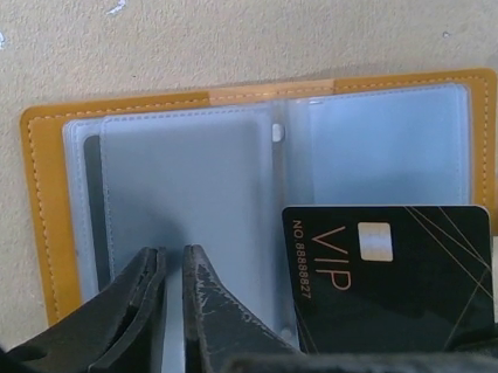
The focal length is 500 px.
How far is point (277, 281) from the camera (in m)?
0.167
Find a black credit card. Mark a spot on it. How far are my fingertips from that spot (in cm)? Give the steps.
Where the fingertips would meet: at (172, 258), depth ≈ 14.8 cm
Black credit card: at (389, 264), depth ≈ 13.5 cm
Ahead = object depth - fingertip depth = 13.5 - 14.8 = -1.3 cm
Right of the fingertips ≈ 5.9 cm
Down from the fingertips ≈ 0.0 cm
Straight-line distance = √(ahead² + right² + down²) = √((-1.3)² + 5.9² + 0.0²) = 6.0 cm
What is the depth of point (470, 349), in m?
0.129
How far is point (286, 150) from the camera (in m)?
0.161
